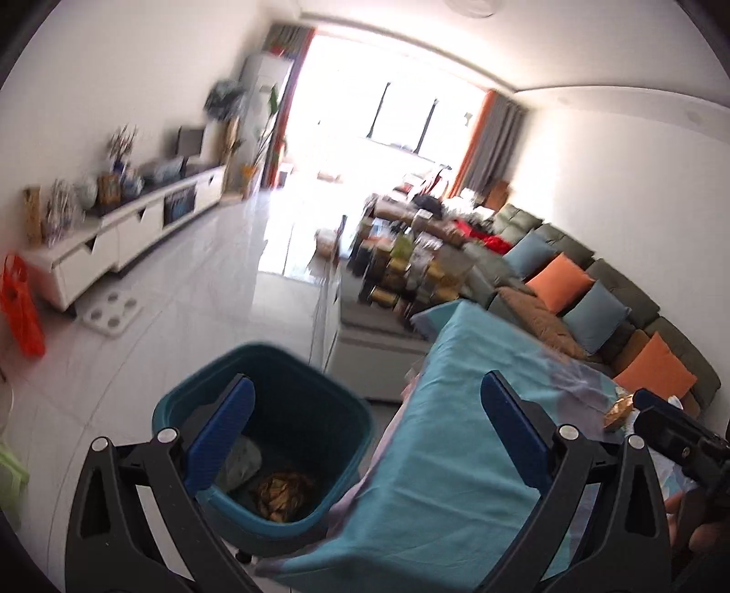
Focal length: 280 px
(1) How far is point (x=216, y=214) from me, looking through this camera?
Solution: 2347 mm
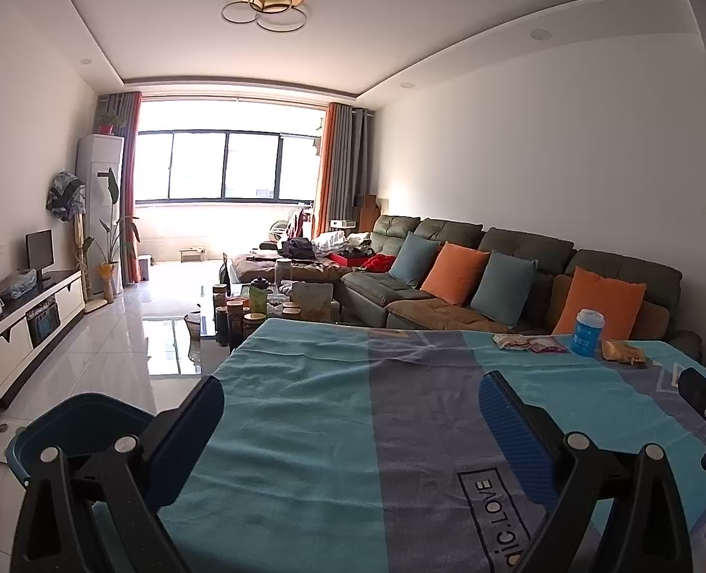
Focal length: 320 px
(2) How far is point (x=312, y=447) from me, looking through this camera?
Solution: 246 mm
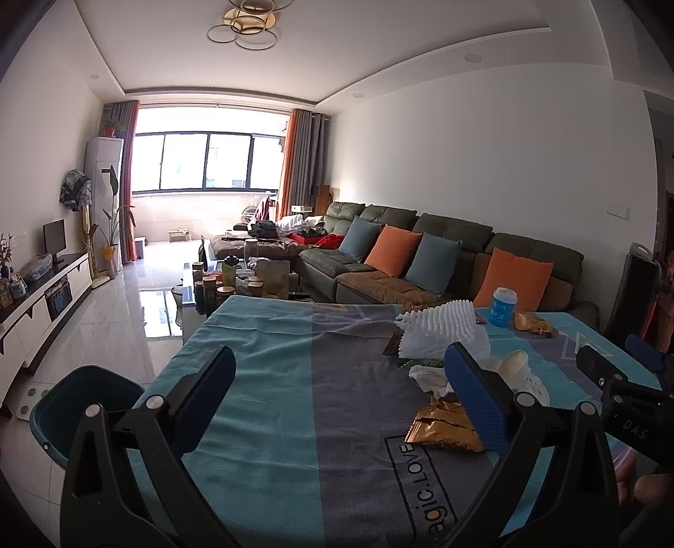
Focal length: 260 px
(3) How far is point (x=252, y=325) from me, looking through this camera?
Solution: 403 mm
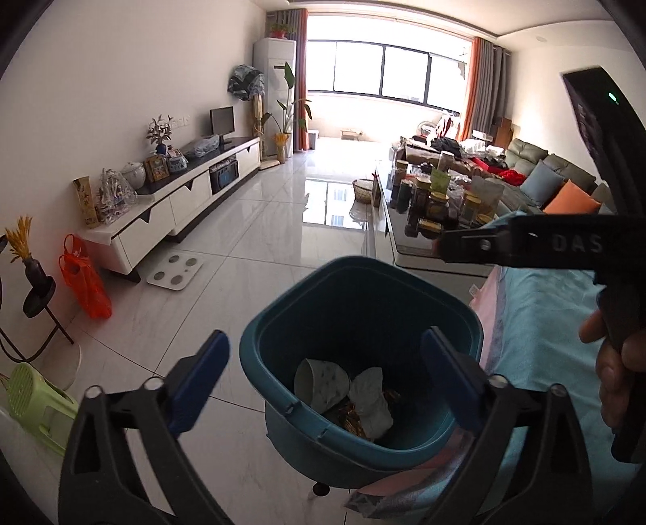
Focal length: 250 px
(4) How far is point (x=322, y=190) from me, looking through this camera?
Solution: 2304 mm
